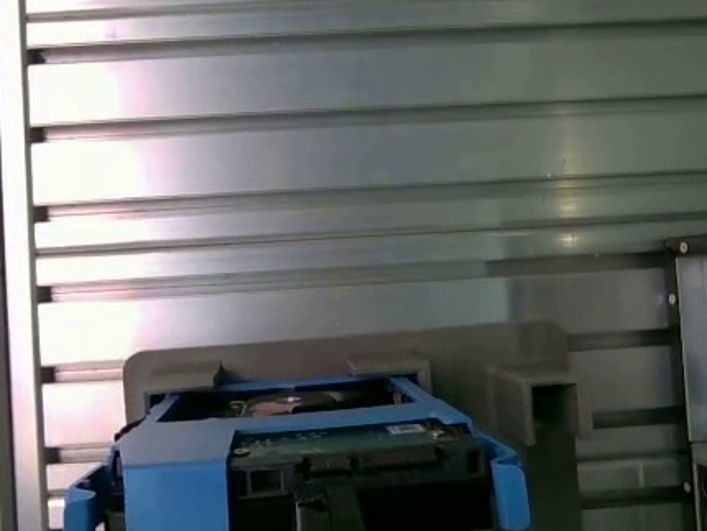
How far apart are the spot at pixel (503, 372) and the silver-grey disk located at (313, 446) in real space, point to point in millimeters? roughly 152mm
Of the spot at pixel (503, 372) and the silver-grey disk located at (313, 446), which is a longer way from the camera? The spot at pixel (503, 372), by depth.
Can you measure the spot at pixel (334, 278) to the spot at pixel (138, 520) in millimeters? Around 183mm.
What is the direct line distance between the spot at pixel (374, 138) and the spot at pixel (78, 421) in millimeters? Approximately 203mm.
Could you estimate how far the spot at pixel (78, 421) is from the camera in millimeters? 308mm from the camera.
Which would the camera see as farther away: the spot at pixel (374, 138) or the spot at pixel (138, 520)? The spot at pixel (374, 138) is more distant.
